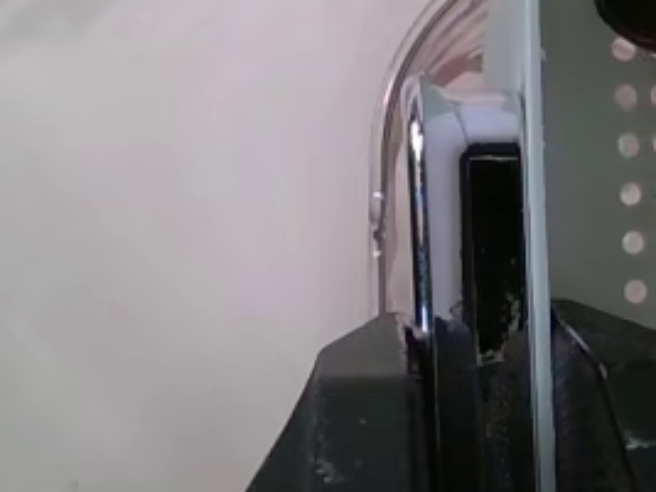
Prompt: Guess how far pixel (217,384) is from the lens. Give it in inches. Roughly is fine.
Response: 9

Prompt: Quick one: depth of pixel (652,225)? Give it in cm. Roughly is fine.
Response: 14

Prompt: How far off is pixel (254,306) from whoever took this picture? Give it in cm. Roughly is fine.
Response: 23

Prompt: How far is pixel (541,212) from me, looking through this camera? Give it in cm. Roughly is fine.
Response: 9

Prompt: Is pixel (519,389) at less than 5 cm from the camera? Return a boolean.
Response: False

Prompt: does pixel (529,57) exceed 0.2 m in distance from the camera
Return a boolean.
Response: False

